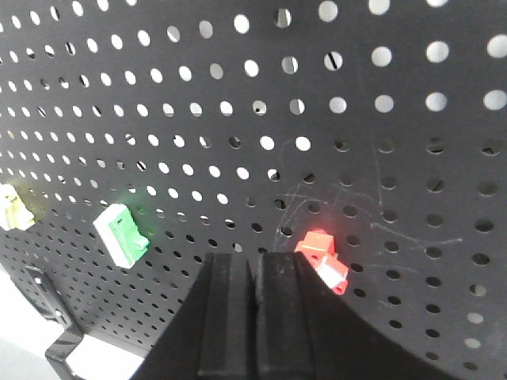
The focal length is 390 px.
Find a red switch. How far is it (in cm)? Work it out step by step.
Location: (318, 245)
Opposite edges: (306, 235), (346, 278)
Apparent size = √((346 − 306)² + (278 − 235)²) = 59 px
Actual size ≈ 2.8 cm
Distance from the camera = focal length × actual size / apparent size = 390 × 2.8 / 59 = 18.5 cm
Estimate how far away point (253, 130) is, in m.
0.171
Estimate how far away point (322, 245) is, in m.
0.176
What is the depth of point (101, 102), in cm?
20.3
